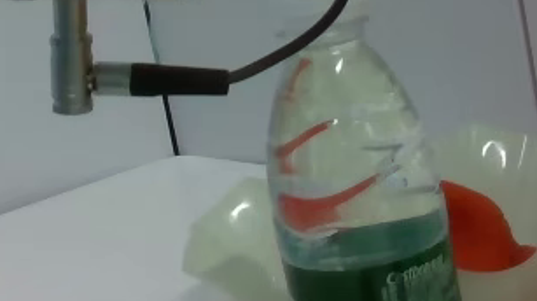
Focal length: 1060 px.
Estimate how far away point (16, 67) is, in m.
0.874
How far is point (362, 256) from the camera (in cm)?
34.7
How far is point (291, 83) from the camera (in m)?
0.360
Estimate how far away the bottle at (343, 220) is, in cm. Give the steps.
True span: about 5.7 cm
Edge pixels: (277, 232), (444, 203)
Span in pixels = sqrt((444 - 277)^2 + (232 - 203)^2) = 169 px
Depth = focal length * true span / span in pixels = 1060 * 5.7 / 169 = 35.8 cm
